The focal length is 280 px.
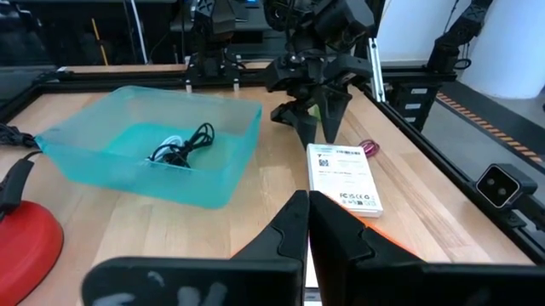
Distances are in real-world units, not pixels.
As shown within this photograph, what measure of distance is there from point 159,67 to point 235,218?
56.5 centimetres

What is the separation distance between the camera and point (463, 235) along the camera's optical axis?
33.1cm

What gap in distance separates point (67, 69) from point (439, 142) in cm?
223.6

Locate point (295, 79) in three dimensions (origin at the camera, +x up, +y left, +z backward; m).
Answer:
(0.114, -0.030, -0.410)

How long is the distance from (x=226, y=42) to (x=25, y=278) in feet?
1.716

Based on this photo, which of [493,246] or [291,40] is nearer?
[493,246]

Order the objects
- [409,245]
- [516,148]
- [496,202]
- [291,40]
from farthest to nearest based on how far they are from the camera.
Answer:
[516,148]
[291,40]
[496,202]
[409,245]

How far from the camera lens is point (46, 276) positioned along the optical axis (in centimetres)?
26.5

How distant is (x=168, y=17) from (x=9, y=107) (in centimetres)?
51.4

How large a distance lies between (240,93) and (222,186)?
361 mm

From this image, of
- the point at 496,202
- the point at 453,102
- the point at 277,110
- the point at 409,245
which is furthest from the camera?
the point at 453,102

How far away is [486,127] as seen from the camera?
230.1 cm

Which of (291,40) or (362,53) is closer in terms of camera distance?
(291,40)

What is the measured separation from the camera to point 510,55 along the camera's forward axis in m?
2.681

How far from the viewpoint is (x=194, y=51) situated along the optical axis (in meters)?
0.634

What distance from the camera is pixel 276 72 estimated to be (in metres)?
0.403

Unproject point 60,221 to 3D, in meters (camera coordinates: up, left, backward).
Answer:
(-0.077, 0.251, -0.318)

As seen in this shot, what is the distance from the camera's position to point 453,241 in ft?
1.055

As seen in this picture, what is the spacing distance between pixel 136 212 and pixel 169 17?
0.739 m

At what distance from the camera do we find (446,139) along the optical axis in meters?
2.099

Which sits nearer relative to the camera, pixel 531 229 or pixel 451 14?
pixel 531 229

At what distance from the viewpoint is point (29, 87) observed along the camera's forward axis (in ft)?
1.865

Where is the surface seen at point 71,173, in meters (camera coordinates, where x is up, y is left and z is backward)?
(-0.024, 0.269, -0.361)
